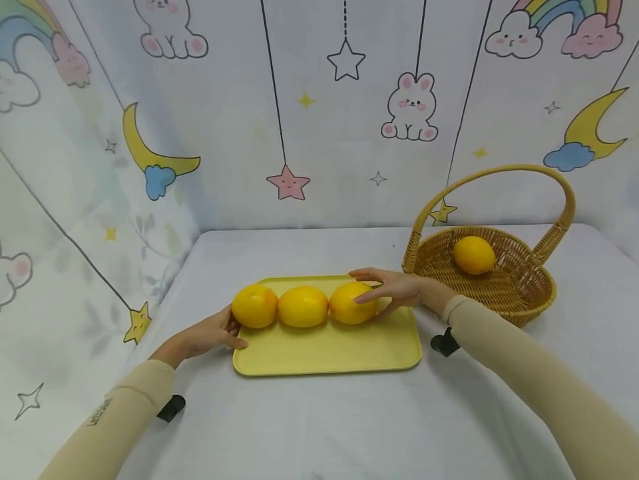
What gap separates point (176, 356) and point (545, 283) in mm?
606

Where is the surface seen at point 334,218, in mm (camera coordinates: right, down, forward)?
(40, -63, 817)

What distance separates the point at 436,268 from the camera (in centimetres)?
65.4

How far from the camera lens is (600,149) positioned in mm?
652

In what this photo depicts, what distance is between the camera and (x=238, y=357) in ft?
1.717

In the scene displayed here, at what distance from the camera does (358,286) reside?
1.828 ft

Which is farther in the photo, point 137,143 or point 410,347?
point 137,143

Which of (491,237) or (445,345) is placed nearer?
(445,345)

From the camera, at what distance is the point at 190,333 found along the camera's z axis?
471mm

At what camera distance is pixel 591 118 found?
599mm

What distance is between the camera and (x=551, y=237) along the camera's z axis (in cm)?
51.9

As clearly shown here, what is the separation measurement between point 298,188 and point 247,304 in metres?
0.339

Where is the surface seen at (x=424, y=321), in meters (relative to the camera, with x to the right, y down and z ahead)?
(0.189, 0.162, 0.547)

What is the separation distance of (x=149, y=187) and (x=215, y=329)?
1.165ft

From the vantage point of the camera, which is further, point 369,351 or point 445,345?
point 369,351

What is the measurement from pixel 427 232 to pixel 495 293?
0.619ft

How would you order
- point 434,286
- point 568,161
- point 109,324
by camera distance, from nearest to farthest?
point 434,286
point 109,324
point 568,161

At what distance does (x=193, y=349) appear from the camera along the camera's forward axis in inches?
18.38

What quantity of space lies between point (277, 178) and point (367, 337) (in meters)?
0.435

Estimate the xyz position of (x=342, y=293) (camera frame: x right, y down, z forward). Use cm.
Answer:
(4.1, 10.2, 53.7)

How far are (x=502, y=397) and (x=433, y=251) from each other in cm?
31.7

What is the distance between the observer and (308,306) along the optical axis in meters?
0.520

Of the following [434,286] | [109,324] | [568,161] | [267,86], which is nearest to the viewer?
[434,286]
